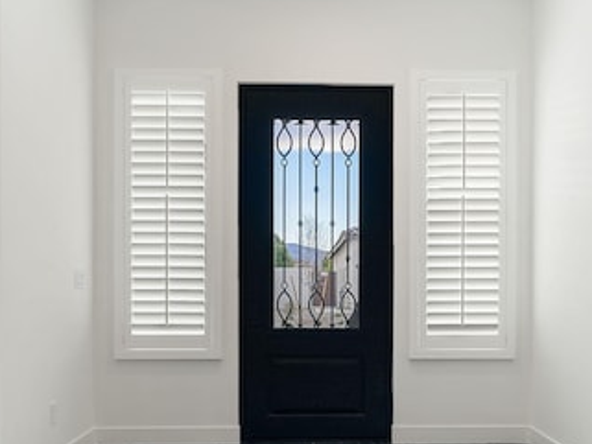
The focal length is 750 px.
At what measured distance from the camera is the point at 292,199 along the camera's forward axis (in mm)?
5234

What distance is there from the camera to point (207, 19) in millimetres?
5235

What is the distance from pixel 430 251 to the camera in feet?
16.9

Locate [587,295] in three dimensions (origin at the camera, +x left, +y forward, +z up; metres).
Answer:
(-1.65, 4.19, -0.42)

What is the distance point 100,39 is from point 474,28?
257cm

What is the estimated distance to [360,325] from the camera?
5204 millimetres

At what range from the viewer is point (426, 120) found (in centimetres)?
521

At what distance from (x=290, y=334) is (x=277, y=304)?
0.22 meters

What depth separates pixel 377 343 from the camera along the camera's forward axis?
5.19 metres

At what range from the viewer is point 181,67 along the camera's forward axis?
521cm

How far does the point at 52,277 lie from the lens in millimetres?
4335

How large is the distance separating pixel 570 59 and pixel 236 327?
272 centimetres

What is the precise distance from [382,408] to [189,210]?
191cm

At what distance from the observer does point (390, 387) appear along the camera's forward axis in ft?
16.9

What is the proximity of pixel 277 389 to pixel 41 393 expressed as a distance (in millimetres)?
1657

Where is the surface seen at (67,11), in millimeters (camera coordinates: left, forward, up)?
(1383, 4674, 1267)

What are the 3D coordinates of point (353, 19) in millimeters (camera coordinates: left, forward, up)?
(-394, 5223, 1380)

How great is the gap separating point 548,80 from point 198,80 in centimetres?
233
